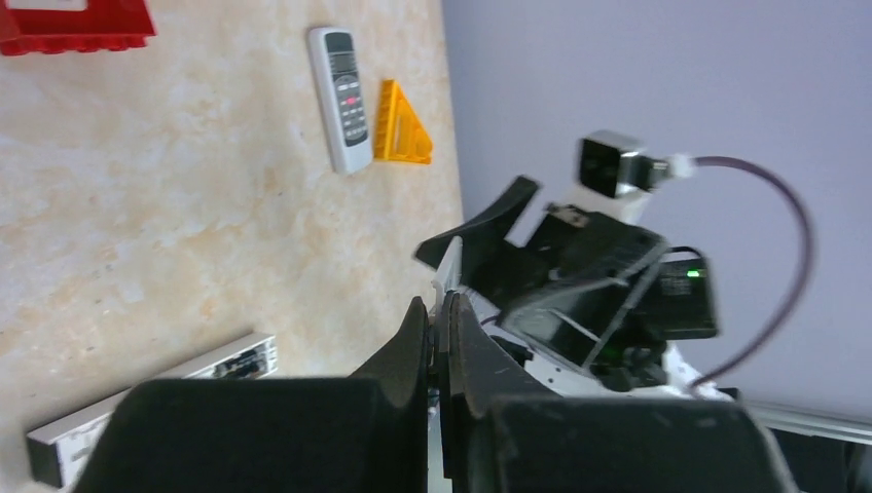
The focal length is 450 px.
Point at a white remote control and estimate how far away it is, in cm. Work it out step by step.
Pixel: (331, 46)
Endpoints: (327, 28), (354, 172)
Span in pixels = sqrt((354 - 327)**2 + (172 - 28)**2) = 147 px
Real span ~ 13.2 cm
Depth = focal length * real span / span in pixels = 450 * 13.2 / 147 = 40.4 cm
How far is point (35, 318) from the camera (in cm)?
22.0
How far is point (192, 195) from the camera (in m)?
0.297
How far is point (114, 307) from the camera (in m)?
0.255
